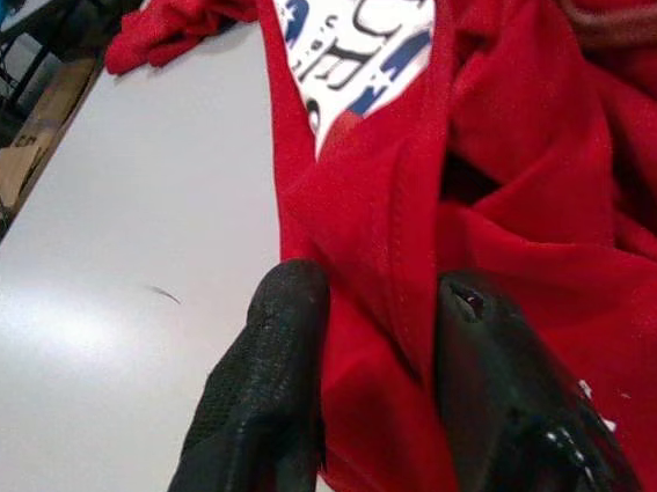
> Please tell me the depth of the surface at column 541, row 168 as seen from the camera. Answer in a sentence.
From the viewpoint of this photo, the surface at column 541, row 168 is 9.3 cm away.
> Say the depth of the surface at column 262, row 239. Answer in a sentence.
From where the picture was taken, the surface at column 262, row 239 is about 21.2 cm away.
> what depth is the surface at column 420, row 437 at
Answer in a sentence.
The depth at the surface at column 420, row 437 is 8.9 cm.
> Which is further off, the surface at column 411, row 28 or the surface at column 219, row 317? Answer in a sentence.
Of the surface at column 411, row 28 and the surface at column 219, row 317, the more remote from the camera is the surface at column 219, row 317.
> how far the surface at column 420, row 437 from the surface at column 262, row 239
Answer in a sentence.
In the real scene, the surface at column 420, row 437 and the surface at column 262, row 239 are separated by 13.8 cm, point to point.
> what depth is the surface at column 325, row 127 at
Answer in a sentence.
The photo places the surface at column 325, row 127 at a depth of 18.0 cm.
